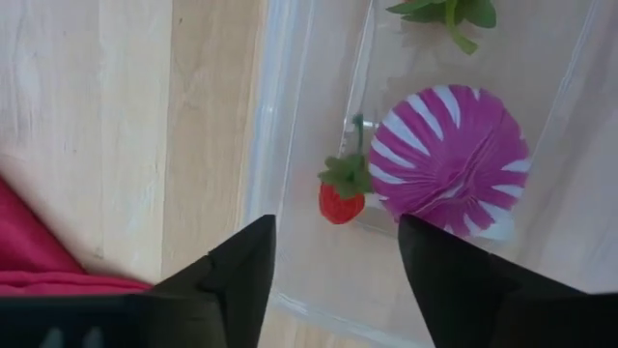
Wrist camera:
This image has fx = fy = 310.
1. Seen from the camera, in which direction would pushing the pink striped ball at pixel (449, 159) sideways first bring it nearer to the small strawberry at pixel (340, 198): right or left?
Left.
2. Which way must the camera pan, right or left, for the pink striped ball at pixel (449, 159) to arrive at the middle of the frame?
Right.
3. Suppose a person claims the pink striped ball at pixel (449, 159) is closer to the lens than the small strawberry at pixel (340, 198). Is that person right or wrong?
Right.
